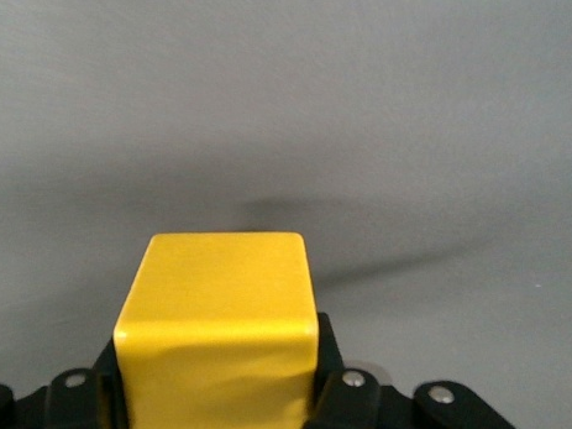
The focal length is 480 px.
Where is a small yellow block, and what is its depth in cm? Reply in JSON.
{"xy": [215, 334], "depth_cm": 11.4}
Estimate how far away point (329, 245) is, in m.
0.204
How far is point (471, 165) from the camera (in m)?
0.194
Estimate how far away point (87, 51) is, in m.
0.181
